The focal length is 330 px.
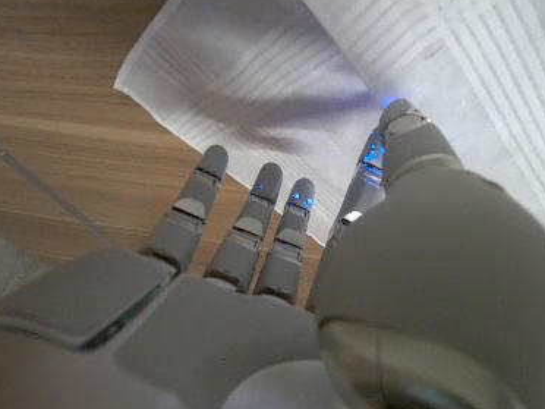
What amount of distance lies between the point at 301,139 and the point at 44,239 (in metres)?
0.482

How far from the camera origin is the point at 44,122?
0.850 ft

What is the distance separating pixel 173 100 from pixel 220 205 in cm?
11.9

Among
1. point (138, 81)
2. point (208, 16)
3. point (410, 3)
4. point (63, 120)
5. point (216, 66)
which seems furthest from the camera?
point (63, 120)

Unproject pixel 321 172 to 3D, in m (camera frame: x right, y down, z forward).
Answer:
(0.036, -0.021, 0.231)

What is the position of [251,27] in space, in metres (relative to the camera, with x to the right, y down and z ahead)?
(-0.009, -0.075, 0.156)

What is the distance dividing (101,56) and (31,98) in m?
0.082

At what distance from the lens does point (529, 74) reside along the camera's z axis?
14.1 centimetres

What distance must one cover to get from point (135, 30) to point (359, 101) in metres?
0.118

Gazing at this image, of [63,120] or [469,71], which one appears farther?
[63,120]

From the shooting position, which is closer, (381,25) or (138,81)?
(381,25)

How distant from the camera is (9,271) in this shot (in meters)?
0.583

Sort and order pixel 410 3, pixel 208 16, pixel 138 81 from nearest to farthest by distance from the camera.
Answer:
pixel 410 3 → pixel 208 16 → pixel 138 81

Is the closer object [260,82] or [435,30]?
[435,30]

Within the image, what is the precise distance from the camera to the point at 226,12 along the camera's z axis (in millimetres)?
154

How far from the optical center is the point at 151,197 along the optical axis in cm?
32.6

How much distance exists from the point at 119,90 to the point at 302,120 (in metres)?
0.113

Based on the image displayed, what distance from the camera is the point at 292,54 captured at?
162mm

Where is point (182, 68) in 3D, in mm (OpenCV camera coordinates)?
(-48, -68, 186)

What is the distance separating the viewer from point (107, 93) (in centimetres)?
21.6

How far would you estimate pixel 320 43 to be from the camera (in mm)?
154

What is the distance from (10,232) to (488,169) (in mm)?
617

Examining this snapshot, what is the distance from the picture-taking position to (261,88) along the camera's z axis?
18.3cm
